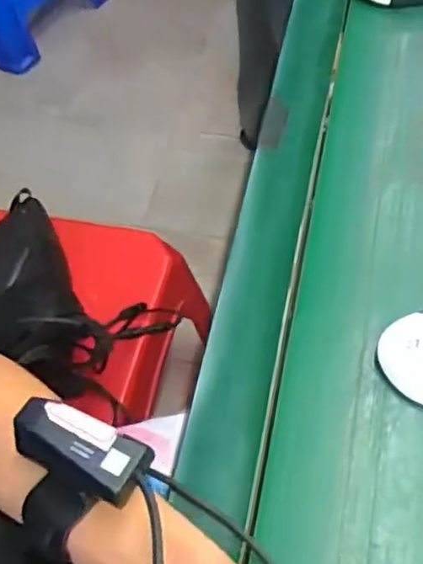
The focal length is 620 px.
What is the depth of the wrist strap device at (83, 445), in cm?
32.7
